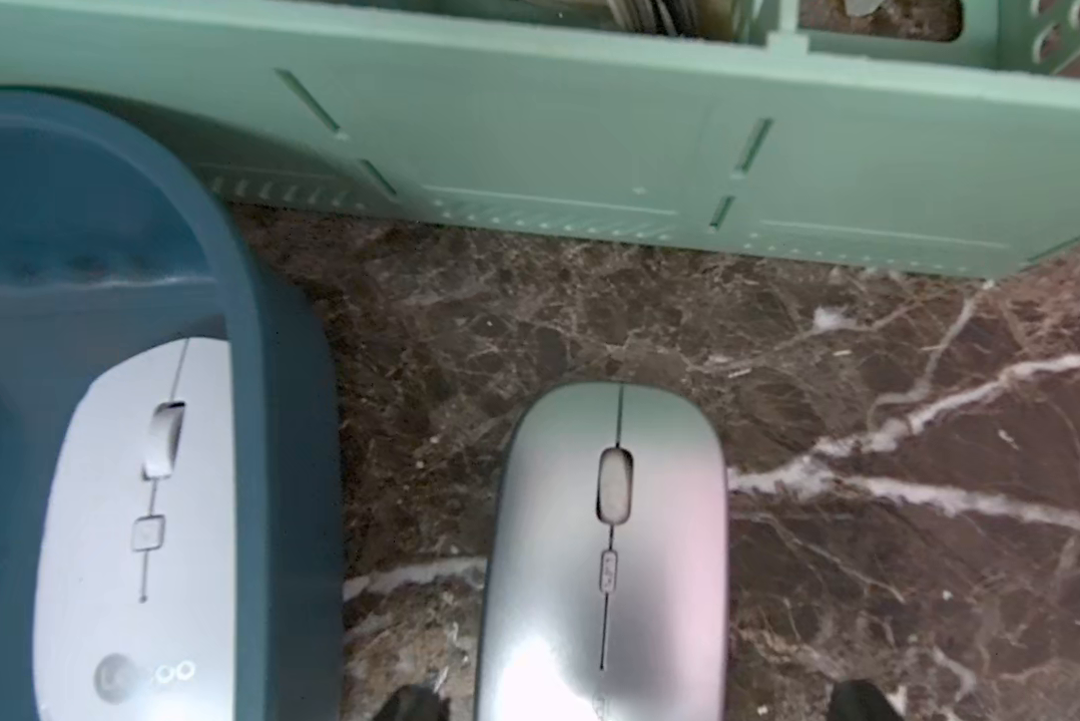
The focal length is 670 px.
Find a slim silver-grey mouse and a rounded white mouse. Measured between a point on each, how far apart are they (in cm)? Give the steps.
Slim silver-grey mouse: pixel (602, 650), depth ≈ 15.1 cm
Rounded white mouse: pixel (134, 617), depth ≈ 14.1 cm
Difference in the image plane ≈ 9.8 cm
Depth difference = 15.1 − 14.1 = 1.0 cm
Total distance = √(difference in the image plane² + depth difference²) = √(9.8² + 1.0²) = 9.9 cm
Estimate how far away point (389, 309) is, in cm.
18.5
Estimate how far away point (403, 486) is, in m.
0.179
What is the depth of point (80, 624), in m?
0.141
